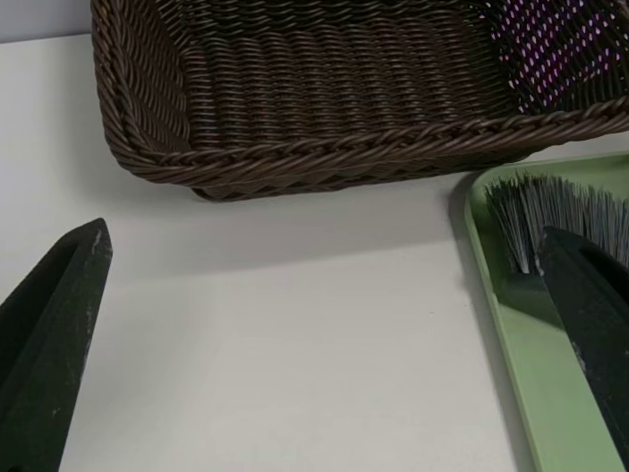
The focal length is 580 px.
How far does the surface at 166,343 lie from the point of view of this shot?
0.342 m
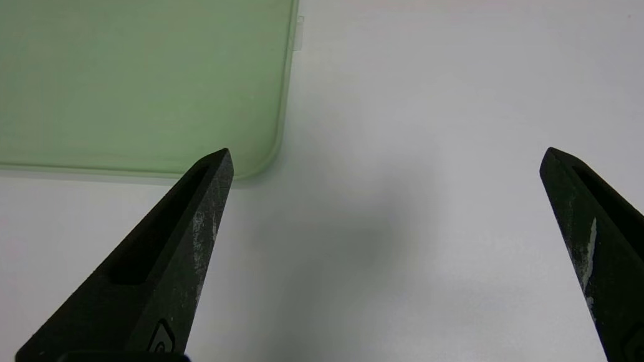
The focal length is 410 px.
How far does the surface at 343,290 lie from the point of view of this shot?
0.268 m
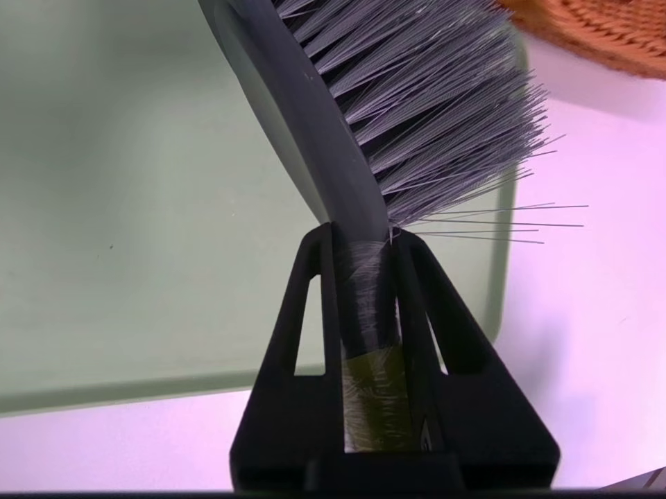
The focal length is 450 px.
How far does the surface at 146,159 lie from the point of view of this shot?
0.250 m
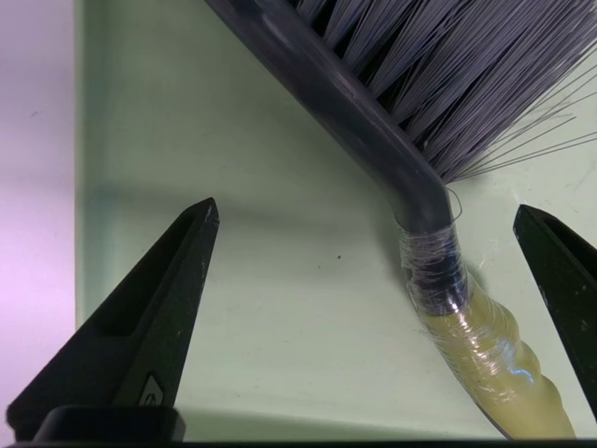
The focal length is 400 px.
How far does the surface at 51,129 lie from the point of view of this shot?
0.141 m
